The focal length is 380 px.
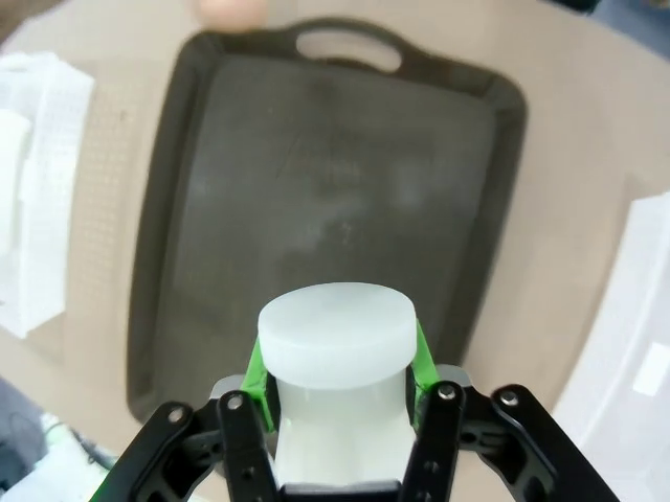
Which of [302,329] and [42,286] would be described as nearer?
[302,329]

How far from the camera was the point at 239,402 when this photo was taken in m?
0.10

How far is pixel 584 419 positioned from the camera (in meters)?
0.28

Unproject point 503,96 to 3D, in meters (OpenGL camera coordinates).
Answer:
(0.126, 0.124, -0.249)

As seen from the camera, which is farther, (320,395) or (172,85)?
(172,85)

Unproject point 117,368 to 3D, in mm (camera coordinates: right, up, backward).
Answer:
(-239, -119, -357)

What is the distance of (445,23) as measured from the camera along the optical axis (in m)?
0.26

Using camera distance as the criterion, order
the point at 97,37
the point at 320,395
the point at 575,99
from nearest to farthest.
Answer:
the point at 320,395, the point at 575,99, the point at 97,37

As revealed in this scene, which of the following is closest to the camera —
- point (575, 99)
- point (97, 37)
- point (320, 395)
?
point (320, 395)

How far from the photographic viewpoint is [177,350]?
0.34 meters

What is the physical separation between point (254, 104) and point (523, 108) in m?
0.21

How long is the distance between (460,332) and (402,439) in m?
0.17

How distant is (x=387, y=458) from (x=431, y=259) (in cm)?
18.8

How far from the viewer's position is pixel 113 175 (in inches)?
12.72

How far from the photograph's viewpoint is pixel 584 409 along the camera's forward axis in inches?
11.14

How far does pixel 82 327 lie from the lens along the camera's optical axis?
0.36 metres

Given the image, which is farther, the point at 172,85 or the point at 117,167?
the point at 117,167

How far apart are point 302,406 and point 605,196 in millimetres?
297

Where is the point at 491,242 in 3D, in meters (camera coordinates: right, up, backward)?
(0.115, 0.013, -0.266)

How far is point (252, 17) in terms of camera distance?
0.28 metres

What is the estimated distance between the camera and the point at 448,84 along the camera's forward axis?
0.26 m

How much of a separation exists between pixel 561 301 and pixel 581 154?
0.411ft

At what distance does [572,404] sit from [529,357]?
0.237ft
